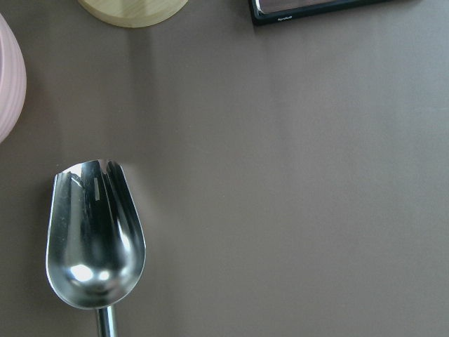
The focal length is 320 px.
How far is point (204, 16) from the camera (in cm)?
36.0
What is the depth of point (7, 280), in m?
0.349
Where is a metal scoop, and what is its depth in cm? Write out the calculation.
Position in the image: (95, 242)
Edges: (91, 308), (103, 160)
Size in the image = √((103 − 91)² + (308 − 160)²) = 148 px
Real size ≈ 14.7 cm
Distance from the camera = focal length × real size / size in the image = 320 × 14.7 / 148 = 31.8 cm
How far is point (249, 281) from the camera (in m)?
0.355
